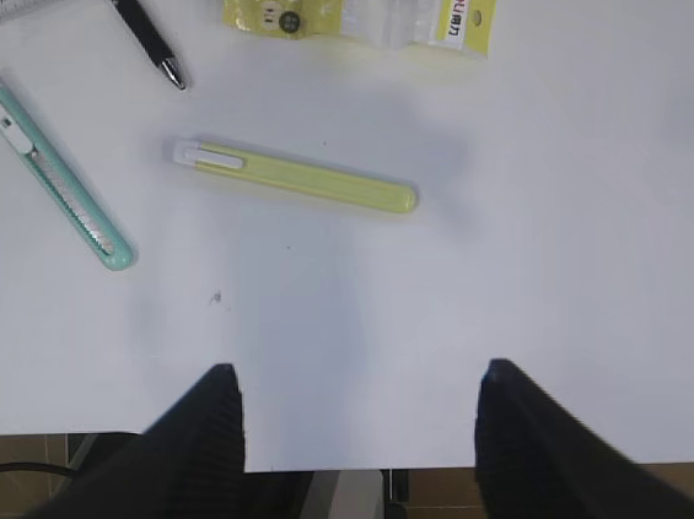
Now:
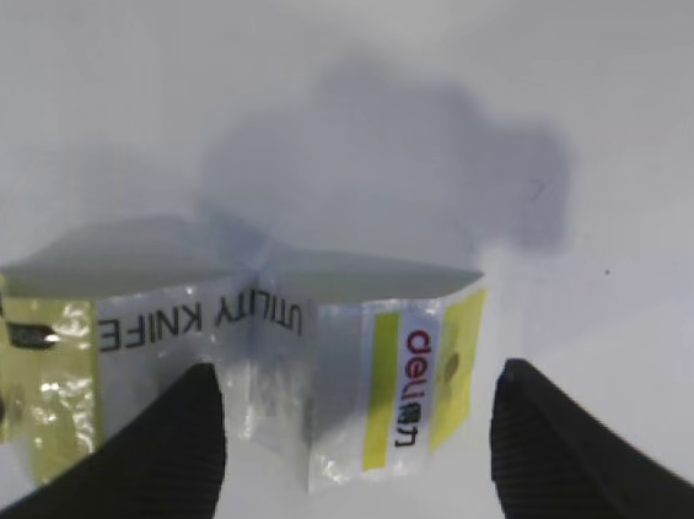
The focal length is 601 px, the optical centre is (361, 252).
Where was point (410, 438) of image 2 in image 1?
[456, 32]
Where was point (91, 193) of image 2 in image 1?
out of view
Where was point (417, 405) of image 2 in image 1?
[459, 16]
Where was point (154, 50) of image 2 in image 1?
out of view
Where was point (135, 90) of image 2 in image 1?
out of view
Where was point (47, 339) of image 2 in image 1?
out of view
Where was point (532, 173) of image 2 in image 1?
out of view
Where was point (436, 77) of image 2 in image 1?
out of view
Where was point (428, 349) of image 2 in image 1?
out of view
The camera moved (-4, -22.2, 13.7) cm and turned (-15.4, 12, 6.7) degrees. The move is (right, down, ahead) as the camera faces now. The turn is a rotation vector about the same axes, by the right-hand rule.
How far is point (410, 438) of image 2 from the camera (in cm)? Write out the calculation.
Match in image 1: (456, 32)
Lens distortion: small
Without the rotation = (456, 32) rotated by (15.4, -12, -6.7) degrees = (293, -178)
Shift in y = -178 − 438 = -616 px
Pixels from centre = -178 − 252 = -430 px
Depth = (focal length × move down − pixels from centre × move ahead) / shift = (601 × (-22.2) − (-430) × 13.7) / (-616) = (-13342.2 − (-5891)) / (-616) = -7451.2 / (-616) = 12.1 cm
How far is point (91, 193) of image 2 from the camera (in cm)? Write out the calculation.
Match in image 1: out of view, so can't triangulate
Depth ≈ 11.4 cm
